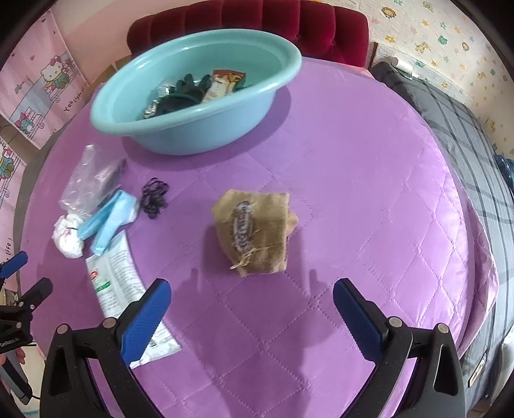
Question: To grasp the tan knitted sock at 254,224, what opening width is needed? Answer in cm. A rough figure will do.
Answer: 7 cm

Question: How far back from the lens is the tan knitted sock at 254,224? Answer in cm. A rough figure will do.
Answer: 16 cm

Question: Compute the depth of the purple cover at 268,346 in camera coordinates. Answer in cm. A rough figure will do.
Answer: 15 cm

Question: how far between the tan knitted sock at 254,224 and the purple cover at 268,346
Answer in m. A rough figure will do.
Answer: 0.11 m

